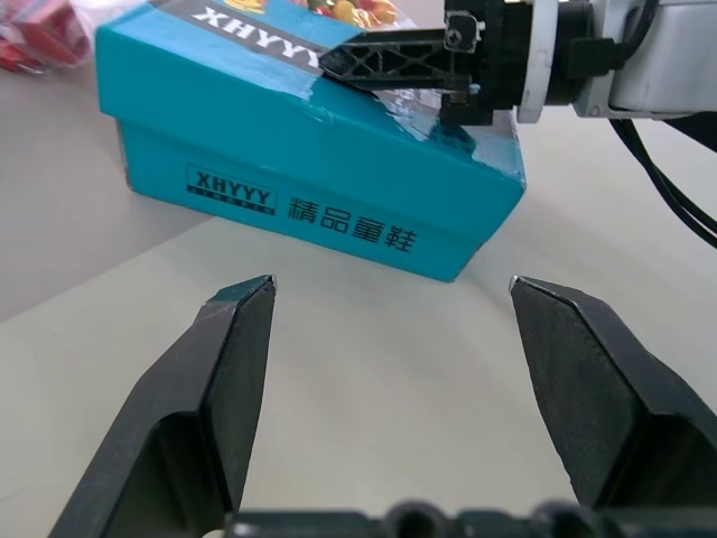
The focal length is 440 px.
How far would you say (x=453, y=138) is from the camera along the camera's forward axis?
23.3 cm

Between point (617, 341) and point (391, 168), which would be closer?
point (617, 341)

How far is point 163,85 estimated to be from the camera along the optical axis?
20.4 cm

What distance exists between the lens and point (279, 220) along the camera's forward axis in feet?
0.85

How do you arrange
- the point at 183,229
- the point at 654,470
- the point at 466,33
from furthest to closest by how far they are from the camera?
the point at 183,229
the point at 466,33
the point at 654,470

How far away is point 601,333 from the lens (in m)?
0.07

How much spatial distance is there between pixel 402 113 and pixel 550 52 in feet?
0.24

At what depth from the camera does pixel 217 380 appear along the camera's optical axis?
6.4 cm

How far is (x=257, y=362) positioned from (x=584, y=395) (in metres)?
0.06

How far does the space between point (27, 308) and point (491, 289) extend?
10.20 inches

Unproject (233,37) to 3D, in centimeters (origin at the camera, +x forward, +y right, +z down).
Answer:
(22.8, -6.5, -12.2)

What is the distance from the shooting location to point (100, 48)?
195 millimetres

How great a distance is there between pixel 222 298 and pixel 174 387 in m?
0.02

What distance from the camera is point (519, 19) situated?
19.3 cm

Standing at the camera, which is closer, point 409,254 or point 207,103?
point 207,103

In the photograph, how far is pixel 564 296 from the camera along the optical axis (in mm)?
82

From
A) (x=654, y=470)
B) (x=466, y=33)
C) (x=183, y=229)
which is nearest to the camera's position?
(x=654, y=470)

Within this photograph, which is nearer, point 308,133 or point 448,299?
point 308,133

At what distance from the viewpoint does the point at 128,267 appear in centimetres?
23.0

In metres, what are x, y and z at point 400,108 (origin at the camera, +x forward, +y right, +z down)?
(0.236, 0.023, -0.087)

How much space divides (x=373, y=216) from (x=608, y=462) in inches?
7.72

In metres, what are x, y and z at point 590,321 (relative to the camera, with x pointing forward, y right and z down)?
(0.074, 0.039, 0.009)

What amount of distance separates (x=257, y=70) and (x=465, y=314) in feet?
0.59
